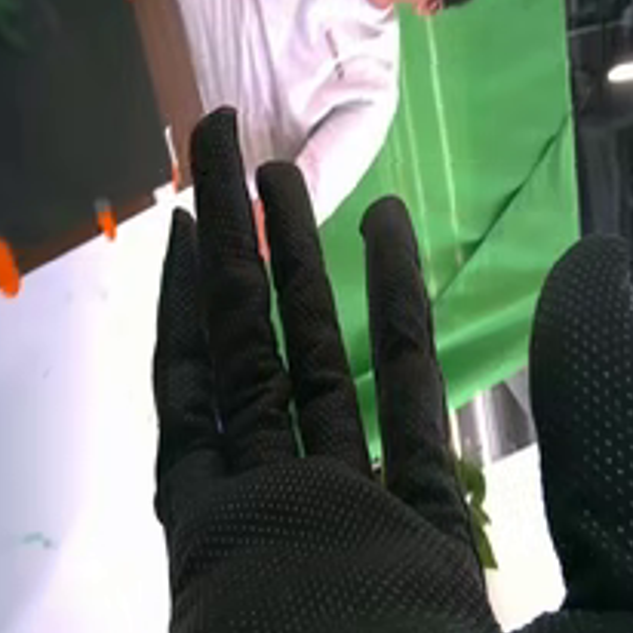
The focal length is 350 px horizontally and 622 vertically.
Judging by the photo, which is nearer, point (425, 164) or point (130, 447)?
point (130, 447)

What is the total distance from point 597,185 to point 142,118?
2.632 metres

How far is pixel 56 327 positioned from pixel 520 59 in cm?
144.4

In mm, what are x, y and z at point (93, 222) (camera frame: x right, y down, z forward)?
(-155, -37, 237)

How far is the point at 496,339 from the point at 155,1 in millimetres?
1388

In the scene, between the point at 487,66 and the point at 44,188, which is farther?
the point at 487,66

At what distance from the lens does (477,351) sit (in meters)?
1.415

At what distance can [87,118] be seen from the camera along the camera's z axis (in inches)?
9.75

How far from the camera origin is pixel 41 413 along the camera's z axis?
0.586 feet

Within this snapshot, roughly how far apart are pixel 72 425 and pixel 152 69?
237 mm

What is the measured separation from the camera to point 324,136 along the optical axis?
0.739m

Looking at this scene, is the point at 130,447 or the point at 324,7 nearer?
the point at 130,447

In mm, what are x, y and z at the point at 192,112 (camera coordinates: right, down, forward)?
(-157, -145, 431)

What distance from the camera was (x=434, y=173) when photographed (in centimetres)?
131.6

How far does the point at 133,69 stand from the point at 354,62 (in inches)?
20.11

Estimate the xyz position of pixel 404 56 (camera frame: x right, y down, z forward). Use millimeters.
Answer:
(319, -534, 1261)

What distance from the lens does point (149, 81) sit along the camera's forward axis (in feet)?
1.118

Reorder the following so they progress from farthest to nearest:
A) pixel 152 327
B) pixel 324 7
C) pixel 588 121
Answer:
1. pixel 588 121
2. pixel 324 7
3. pixel 152 327

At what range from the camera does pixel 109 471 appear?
21.5 cm

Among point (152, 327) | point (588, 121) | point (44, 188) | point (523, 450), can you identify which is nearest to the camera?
point (44, 188)

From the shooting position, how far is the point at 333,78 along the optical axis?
731mm

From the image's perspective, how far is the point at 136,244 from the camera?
0.917ft

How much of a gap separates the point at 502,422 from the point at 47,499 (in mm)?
3587
